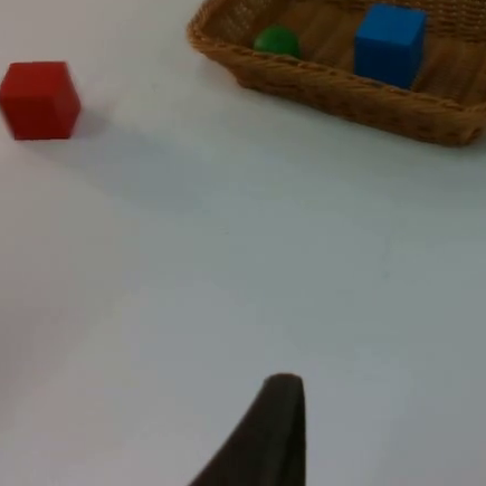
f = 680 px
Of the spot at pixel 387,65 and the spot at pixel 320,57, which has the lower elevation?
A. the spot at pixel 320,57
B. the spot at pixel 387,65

A

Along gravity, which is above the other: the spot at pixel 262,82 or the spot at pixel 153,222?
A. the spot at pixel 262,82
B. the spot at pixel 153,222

A

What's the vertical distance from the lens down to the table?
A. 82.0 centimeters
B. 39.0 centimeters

B

